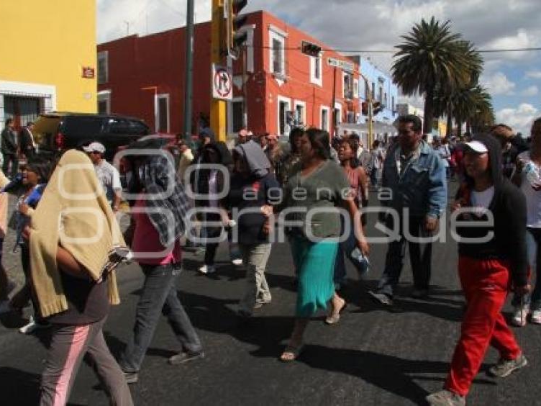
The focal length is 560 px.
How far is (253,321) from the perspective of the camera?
17.6 ft

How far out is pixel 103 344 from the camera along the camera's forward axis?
321 centimetres

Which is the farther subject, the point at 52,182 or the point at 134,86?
the point at 134,86

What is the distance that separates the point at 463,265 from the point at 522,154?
6.79 ft

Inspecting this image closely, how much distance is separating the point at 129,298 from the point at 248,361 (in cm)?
235

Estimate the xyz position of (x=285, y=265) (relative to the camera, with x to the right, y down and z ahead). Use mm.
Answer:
(217, 874, 7829)

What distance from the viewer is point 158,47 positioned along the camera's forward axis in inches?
1143

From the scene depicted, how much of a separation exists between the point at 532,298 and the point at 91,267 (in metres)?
4.21

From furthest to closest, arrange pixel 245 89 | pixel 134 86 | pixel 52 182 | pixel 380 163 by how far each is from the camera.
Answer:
1. pixel 134 86
2. pixel 245 89
3. pixel 380 163
4. pixel 52 182

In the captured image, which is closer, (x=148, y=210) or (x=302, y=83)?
(x=148, y=210)

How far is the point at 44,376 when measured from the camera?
2.90 m

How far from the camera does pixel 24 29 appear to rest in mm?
15240

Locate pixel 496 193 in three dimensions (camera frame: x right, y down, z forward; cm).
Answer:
(143, -6, 355)

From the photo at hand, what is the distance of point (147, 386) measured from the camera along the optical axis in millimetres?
3935

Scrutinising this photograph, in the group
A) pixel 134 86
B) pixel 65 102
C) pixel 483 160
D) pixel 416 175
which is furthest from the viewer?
pixel 134 86

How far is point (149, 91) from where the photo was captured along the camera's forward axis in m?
29.5

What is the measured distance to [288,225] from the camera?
14.7ft

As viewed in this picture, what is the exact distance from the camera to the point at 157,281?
3.98m

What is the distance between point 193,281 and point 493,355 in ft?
12.4

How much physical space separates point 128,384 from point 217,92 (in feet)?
23.3

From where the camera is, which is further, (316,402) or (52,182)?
(316,402)

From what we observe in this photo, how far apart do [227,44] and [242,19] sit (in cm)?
59

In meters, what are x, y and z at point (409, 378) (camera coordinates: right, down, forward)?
(1.00, 1.26, 4.01)
